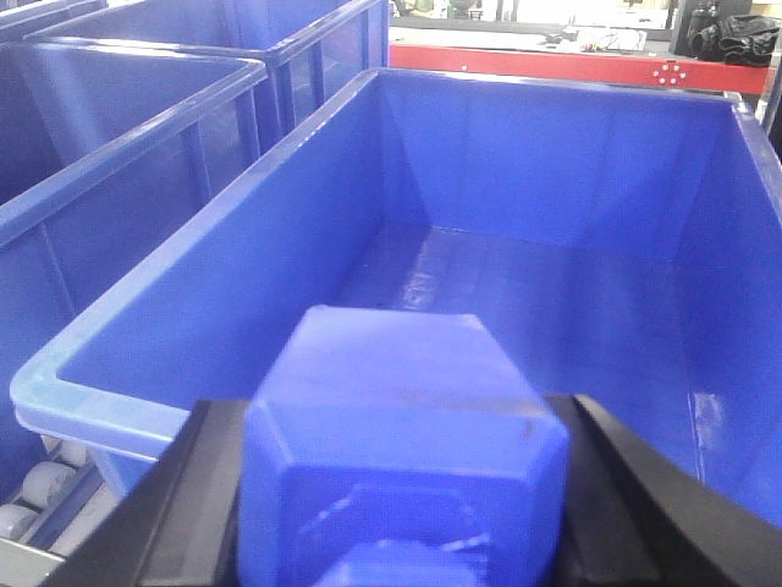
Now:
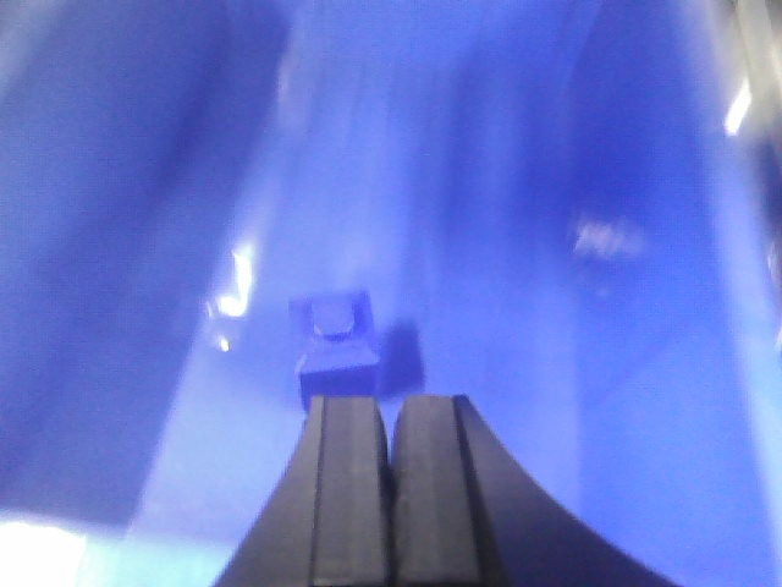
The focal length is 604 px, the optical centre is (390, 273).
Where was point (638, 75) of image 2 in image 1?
[731, 229]
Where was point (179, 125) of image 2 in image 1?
[341, 267]
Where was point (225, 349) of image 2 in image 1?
hidden
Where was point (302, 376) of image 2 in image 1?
hidden
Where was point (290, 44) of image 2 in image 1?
[430, 222]
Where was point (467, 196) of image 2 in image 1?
[580, 338]
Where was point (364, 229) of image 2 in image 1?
hidden
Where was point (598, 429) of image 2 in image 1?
hidden
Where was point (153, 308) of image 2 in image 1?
hidden
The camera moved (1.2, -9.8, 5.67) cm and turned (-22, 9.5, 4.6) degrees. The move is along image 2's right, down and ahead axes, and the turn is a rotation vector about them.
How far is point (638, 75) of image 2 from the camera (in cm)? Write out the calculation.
Match in image 1: (731, 229)
Lens distortion: small
Corrected for the turn = (731, 229) rotated by (22, -9.5, -4.6) degrees = (624, -36)
Disparity in y = -36 − 75 = -111 px
Pixels from centre = -36 − 273 = -309 px
Depth = (focal length × move down − pixels from centre × move ahead) / disparity = (604 × (-9.8) − (-309) × 5.67) / (-111) = (-5919.2 − (-1752.03)) / (-111) = -4167.17 / (-111) = 37.5 cm
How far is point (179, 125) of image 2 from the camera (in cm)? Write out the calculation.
Match in image 1: (341, 267)
Lens distortion: small
Corrected for the turn = (341, 267) rotated by (22, -9.5, -4.6) degrees = (218, 27)
Disparity in y = 27 − 125 = -98 px
Pixels from centre = 27 − 273 = -246 px
Depth = (focal length × move down − pixels from centre × move ahead) / disparity = (604 × (-9.8) − (-246) × 5.67) / (-98) = (-5919.2 − (-1394.82)) / (-98) = -4524.38 / (-98) = 46.2 cm
